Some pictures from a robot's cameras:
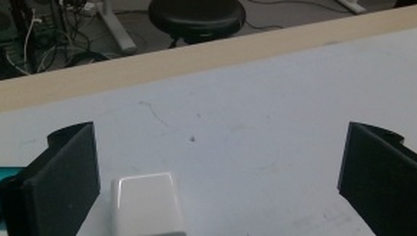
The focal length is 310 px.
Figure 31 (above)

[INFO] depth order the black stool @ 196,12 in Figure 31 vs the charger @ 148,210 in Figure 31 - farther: The black stool.
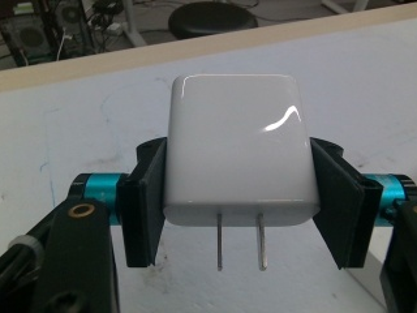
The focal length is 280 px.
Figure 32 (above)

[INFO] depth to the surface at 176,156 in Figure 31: 26.9 cm.
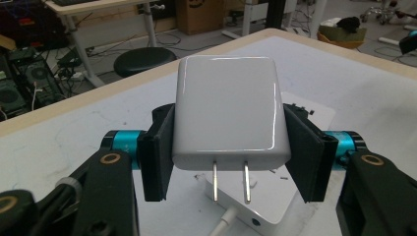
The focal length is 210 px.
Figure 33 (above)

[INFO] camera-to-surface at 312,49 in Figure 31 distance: 42.1 cm.
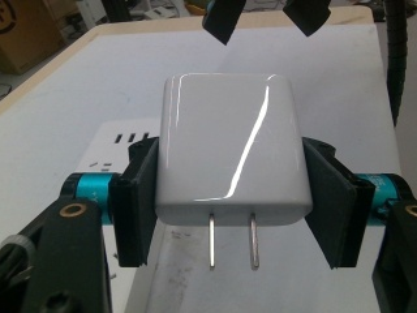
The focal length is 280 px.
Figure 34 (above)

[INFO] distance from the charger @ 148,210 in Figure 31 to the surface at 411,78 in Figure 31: 36.6 cm.
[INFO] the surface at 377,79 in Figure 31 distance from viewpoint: 38.8 cm.
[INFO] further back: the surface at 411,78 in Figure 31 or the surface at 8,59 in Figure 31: The surface at 8,59 in Figure 31.
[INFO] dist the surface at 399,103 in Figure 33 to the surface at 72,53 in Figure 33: 230.6 cm.
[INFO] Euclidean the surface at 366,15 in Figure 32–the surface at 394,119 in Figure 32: 28.5 cm.
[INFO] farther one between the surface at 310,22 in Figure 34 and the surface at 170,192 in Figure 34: The surface at 310,22 in Figure 34.
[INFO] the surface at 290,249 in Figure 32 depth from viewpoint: 18.6 cm.
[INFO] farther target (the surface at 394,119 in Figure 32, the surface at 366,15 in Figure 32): The surface at 366,15 in Figure 32.
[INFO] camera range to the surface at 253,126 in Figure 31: 30.6 cm.
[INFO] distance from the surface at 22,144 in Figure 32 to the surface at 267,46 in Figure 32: 29.9 cm.
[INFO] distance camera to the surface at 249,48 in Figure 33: 56.7 cm.
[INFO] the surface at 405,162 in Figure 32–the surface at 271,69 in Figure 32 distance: 17.0 cm.
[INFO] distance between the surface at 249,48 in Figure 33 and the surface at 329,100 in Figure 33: 26.3 cm.
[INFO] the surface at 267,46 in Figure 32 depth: 36.9 cm.
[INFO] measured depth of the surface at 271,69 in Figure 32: 33.2 cm.
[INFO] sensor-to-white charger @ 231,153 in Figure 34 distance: 7.9 cm.
